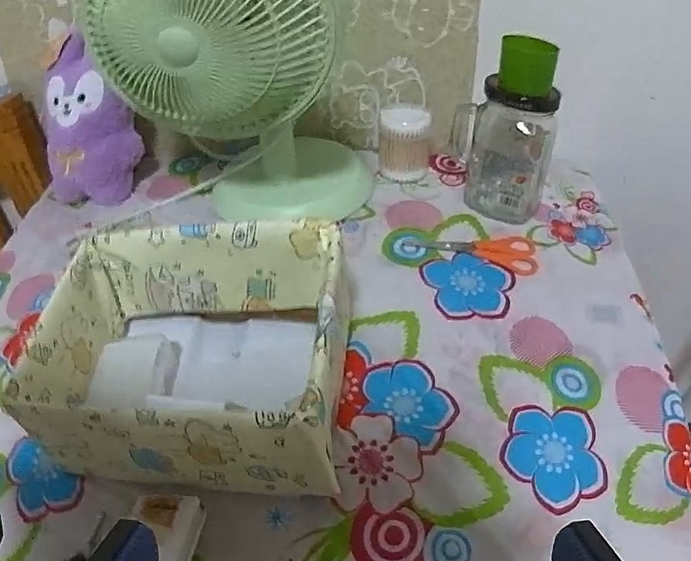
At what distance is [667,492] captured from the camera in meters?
0.286

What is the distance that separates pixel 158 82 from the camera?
36.4cm

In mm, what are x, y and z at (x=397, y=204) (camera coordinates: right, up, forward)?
(54, 81, 529)

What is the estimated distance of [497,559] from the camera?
0.867 feet

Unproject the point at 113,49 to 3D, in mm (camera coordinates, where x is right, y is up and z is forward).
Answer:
(-182, 195, 350)

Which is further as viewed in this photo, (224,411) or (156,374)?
(156,374)

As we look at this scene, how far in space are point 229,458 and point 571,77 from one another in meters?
0.547

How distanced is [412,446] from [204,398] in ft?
0.503

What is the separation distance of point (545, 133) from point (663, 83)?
242 mm

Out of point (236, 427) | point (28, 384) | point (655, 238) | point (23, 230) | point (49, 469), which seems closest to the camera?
point (236, 427)

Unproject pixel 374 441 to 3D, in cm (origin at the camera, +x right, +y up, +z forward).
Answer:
(1.9, -10.8, 32.9)

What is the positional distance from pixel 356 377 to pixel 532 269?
20.3 centimetres

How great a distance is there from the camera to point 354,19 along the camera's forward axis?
51.5cm

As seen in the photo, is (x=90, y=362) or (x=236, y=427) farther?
(x=90, y=362)

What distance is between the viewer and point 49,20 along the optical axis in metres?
0.501

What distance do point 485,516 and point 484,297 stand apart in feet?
0.642

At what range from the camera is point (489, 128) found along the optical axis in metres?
0.453

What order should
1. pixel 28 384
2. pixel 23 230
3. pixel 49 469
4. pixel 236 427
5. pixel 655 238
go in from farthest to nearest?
pixel 655 238 → pixel 23 230 → pixel 49 469 → pixel 28 384 → pixel 236 427

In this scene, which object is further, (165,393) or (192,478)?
(165,393)

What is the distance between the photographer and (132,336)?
398 millimetres

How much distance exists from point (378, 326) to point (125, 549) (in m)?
0.328

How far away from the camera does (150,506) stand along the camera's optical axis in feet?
0.909

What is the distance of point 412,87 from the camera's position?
0.565m
